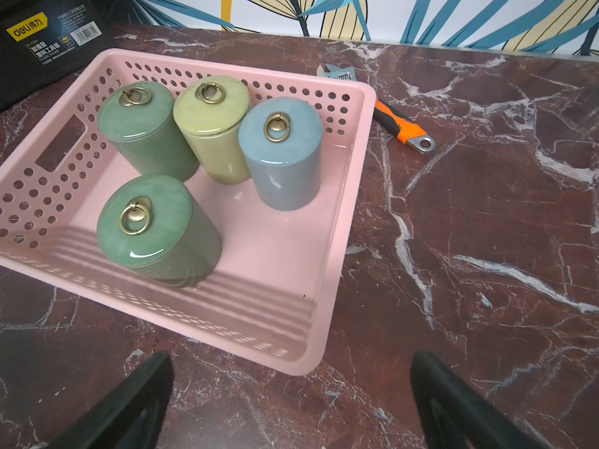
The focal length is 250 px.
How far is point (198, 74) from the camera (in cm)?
30.8
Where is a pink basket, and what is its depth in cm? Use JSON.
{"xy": [260, 309], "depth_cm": 25.5}
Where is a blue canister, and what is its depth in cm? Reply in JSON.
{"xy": [282, 128], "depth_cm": 22.4}
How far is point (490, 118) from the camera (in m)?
0.33
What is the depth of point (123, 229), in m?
0.19
